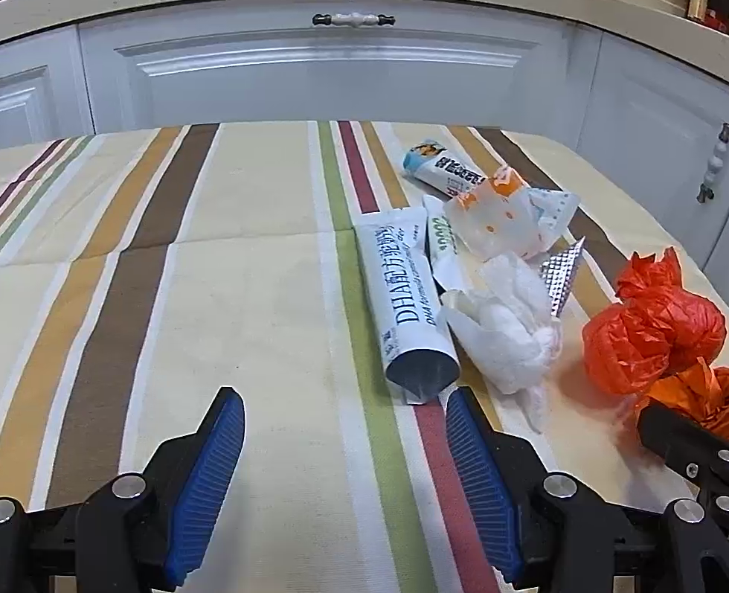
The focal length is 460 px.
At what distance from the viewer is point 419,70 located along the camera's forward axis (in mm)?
639

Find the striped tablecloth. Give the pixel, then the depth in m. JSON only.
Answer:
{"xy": [121, 265], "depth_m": 0.231}

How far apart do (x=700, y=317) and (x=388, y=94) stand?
1.931ft

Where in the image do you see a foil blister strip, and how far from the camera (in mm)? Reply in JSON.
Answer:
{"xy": [560, 280], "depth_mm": 213}

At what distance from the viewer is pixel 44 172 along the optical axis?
0.33 metres

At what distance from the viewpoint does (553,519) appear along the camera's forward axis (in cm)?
7.2

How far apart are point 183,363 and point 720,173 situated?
25.38 inches

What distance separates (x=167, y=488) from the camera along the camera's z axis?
76 millimetres

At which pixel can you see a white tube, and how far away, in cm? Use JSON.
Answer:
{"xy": [405, 303], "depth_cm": 18.1}

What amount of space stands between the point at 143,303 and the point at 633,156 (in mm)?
711

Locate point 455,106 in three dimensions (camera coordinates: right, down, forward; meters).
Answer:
(0.151, -0.310, 0.696)

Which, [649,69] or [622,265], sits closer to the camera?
[622,265]

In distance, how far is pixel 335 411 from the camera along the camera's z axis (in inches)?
6.82

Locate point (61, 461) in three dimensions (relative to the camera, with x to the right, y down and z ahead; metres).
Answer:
(-0.115, 0.065, 0.140)

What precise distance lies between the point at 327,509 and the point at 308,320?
0.09 metres

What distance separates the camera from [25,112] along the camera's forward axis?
48.2 cm

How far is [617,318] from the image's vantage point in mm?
162

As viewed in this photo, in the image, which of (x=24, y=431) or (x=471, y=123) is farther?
(x=471, y=123)

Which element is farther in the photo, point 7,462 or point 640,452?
point 640,452

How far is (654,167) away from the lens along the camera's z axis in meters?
0.58
